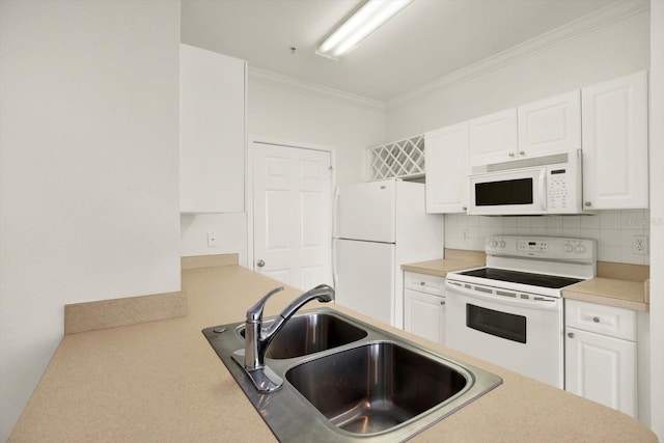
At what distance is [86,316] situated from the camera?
0.99m

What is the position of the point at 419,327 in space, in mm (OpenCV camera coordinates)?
(732, 884, 2623)

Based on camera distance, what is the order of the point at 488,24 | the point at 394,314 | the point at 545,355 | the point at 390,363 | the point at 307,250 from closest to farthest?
the point at 390,363 → the point at 545,355 → the point at 488,24 → the point at 394,314 → the point at 307,250

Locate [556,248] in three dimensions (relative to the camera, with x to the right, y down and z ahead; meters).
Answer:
(1.61, 0.19, 2.26)

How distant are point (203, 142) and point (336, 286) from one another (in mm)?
2157

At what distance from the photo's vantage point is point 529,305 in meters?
1.86

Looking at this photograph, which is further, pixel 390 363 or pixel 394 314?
pixel 394 314

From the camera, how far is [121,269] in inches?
41.1

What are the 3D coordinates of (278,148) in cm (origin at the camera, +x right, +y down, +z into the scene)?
(-52, -70, 303)

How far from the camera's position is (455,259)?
2967 mm

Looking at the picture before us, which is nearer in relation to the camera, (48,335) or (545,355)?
(48,335)

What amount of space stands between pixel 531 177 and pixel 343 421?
1990 mm

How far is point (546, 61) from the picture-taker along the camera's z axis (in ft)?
7.84

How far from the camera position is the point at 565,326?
1790 mm

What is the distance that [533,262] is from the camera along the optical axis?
2387 millimetres

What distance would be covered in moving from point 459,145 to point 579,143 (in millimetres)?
836

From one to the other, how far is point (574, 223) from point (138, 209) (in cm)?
266

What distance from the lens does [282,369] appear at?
0.77m

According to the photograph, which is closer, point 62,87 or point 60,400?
point 60,400

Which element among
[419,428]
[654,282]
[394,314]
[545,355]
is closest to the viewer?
[419,428]

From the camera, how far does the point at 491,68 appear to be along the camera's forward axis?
2705 mm

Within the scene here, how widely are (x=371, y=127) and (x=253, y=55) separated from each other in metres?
1.59

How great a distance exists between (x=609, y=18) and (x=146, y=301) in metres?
3.09
